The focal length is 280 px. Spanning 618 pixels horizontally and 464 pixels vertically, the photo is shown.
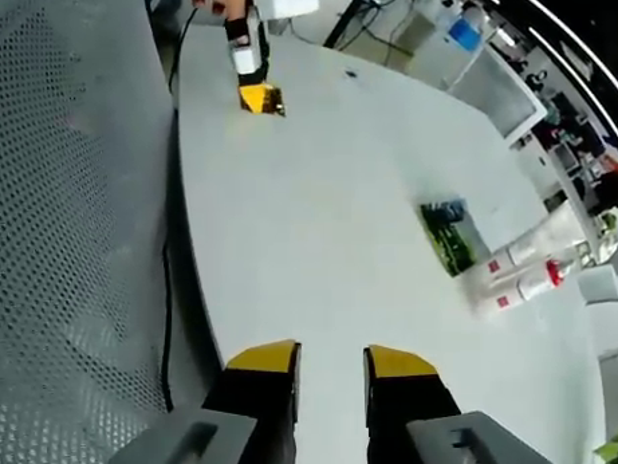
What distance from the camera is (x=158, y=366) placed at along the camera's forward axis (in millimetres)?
160

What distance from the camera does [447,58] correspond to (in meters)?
2.185

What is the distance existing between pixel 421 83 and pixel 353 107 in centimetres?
42.6

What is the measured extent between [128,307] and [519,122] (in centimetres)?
138.0

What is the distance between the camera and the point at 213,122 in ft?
0.966

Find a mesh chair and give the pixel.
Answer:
[30,215]

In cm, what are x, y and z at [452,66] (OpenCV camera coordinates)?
(138.2, -160.8, 216.1)

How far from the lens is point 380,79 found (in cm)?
55.9

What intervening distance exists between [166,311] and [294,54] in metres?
0.473

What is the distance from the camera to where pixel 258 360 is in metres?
0.097

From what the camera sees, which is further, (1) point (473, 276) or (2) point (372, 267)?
(1) point (473, 276)

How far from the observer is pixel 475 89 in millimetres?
1021

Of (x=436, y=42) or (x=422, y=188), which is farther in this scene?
(x=436, y=42)

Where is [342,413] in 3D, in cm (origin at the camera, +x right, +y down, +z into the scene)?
(2.6, 15.8, 20.9)

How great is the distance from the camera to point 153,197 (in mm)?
219

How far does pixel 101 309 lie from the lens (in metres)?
0.118

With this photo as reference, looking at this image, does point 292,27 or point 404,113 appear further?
point 292,27

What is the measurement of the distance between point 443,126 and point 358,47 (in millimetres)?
2594
